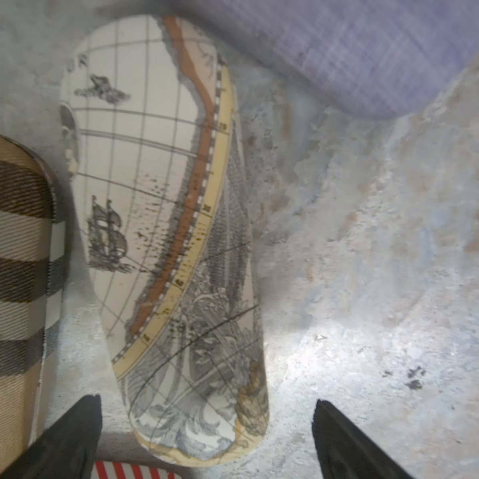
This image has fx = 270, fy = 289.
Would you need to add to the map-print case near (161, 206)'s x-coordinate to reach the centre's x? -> Yes.
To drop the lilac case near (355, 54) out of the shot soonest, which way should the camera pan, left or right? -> Left.
